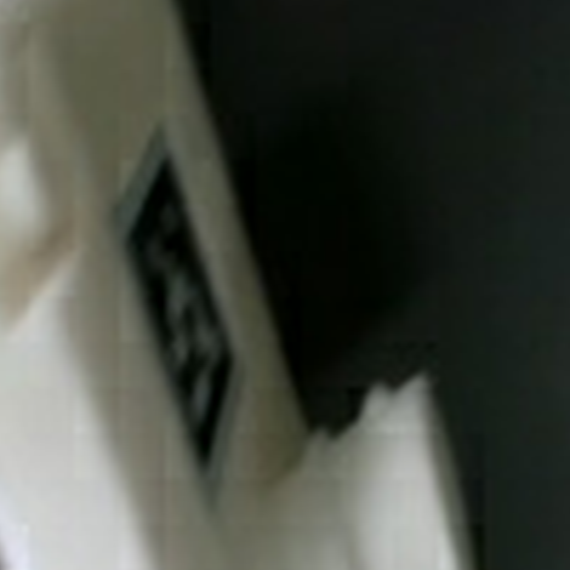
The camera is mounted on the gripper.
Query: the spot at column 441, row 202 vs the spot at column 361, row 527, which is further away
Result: I think the spot at column 441, row 202.
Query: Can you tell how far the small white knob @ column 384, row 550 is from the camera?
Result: Its depth is about 11.8 centimetres.
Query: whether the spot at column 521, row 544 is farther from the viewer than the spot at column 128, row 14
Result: yes
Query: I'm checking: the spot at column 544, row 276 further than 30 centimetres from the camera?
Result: no
